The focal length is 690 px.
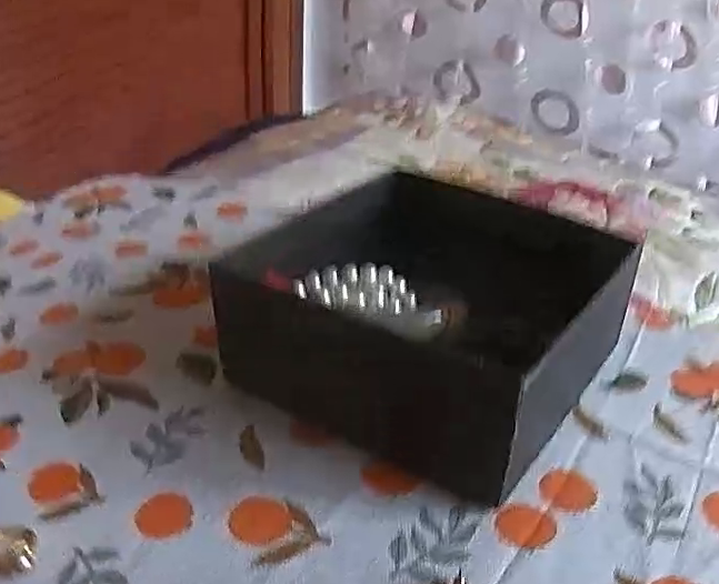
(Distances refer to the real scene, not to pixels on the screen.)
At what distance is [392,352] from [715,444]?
14.4cm

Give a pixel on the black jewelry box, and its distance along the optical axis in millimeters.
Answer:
(430, 354), 203 millimeters

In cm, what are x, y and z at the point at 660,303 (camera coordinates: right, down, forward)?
(41.3, 0.1, 88.7)

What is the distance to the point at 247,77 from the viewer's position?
4.541ft

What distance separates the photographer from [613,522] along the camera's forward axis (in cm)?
21.3

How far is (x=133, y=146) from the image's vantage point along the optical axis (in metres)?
1.166

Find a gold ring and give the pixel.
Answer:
[9, 545]

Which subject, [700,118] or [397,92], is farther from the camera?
[397,92]

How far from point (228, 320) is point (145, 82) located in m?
1.028

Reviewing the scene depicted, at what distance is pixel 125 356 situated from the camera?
0.970 ft

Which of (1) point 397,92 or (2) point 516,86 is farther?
(1) point 397,92

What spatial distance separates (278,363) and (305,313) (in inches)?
1.24

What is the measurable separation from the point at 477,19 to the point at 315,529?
211.0 centimetres

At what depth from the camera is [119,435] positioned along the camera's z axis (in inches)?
9.84

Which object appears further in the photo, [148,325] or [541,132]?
[541,132]

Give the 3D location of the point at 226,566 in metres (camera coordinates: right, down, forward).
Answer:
(-0.042, 0.084, 0.197)

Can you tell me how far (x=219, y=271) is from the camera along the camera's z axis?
0.246 m

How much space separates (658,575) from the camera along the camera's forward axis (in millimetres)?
192

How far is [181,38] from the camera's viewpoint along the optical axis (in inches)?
46.73
